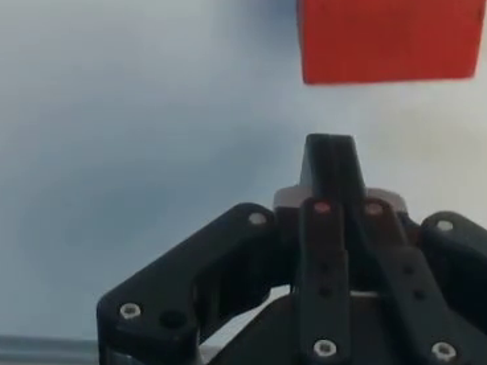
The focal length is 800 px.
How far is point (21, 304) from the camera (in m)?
0.37
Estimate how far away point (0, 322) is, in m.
0.38
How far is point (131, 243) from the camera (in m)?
0.34
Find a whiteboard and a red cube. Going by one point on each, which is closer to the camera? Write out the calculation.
Whiteboard: pixel (70, 114), depth ≈ 30.1 cm
Red cube: pixel (393, 16), depth ≈ 22.1 cm
Compare the depths: 22.1 < 30.1
Closer to the camera: red cube
